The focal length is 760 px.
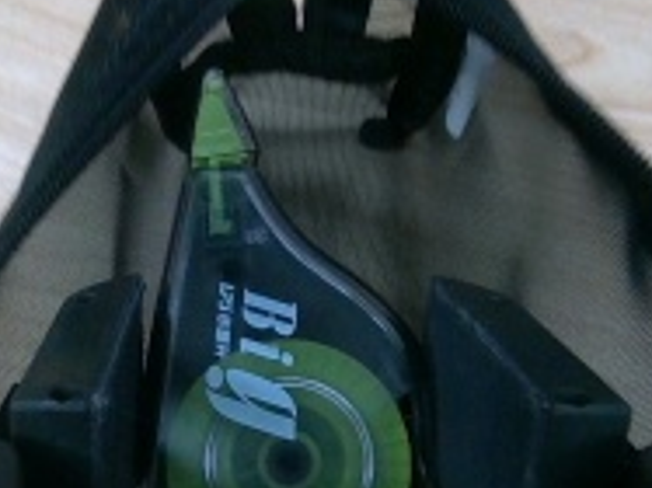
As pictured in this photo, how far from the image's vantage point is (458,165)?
0.19m

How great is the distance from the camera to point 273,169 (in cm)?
18.5

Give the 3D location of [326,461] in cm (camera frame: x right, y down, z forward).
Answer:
(0.0, 2.4, 8.2)

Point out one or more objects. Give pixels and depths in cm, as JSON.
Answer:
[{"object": "correction tape dispenser", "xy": [291, 465], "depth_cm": 8.2}]

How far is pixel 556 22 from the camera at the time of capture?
210mm

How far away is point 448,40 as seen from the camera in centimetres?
16.3

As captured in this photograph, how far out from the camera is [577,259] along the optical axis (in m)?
0.18

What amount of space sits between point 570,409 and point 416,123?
122 mm

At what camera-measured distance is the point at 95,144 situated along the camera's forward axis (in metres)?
0.09

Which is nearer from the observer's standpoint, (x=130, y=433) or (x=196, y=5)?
(x=130, y=433)

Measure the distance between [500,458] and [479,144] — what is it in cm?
11.6

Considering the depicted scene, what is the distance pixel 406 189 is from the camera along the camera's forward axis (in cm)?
18.6

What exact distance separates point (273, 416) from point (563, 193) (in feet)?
0.39

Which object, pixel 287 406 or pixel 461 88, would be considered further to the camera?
pixel 461 88

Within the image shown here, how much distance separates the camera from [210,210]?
90 mm

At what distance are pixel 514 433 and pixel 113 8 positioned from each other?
8.6cm

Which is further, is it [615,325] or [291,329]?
[615,325]

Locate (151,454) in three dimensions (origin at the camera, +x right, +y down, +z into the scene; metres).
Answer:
(-0.020, 0.024, 0.083)
